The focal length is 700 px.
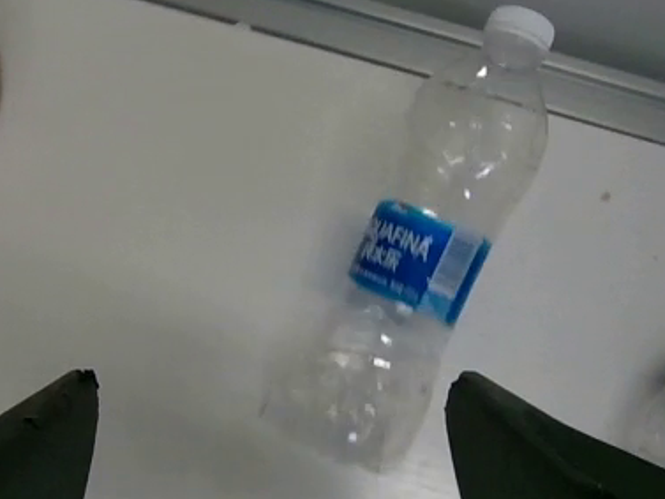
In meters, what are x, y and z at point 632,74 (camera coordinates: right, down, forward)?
(0.185, -0.108, 0.447)

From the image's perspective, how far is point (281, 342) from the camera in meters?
0.38

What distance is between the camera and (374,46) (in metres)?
0.44

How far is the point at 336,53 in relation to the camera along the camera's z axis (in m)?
0.43

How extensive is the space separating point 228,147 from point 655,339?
0.864ft

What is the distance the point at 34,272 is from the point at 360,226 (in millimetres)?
186

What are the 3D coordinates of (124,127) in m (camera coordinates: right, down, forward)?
(-0.123, -0.072, 0.406)

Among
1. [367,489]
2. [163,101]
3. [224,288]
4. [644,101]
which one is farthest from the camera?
[644,101]

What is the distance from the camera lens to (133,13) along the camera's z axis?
1.402 feet

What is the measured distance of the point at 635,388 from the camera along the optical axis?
15.12 inches

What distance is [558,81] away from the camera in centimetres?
43.9

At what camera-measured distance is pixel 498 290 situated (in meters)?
0.39

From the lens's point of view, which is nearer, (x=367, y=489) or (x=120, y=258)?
(x=367, y=489)

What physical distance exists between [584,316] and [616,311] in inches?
0.72

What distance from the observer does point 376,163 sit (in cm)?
41.0

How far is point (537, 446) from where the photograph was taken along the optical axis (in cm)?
10.0

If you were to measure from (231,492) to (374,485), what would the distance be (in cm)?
7.5

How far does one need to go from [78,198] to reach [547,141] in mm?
276

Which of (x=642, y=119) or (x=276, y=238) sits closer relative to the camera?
(x=276, y=238)

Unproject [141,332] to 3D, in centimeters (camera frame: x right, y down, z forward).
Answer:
(-10.5, 4.6, 37.4)

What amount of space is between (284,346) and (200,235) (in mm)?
80

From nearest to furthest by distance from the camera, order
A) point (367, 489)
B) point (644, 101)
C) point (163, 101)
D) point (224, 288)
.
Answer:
point (367, 489), point (224, 288), point (163, 101), point (644, 101)

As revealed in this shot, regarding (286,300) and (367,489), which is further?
(286,300)
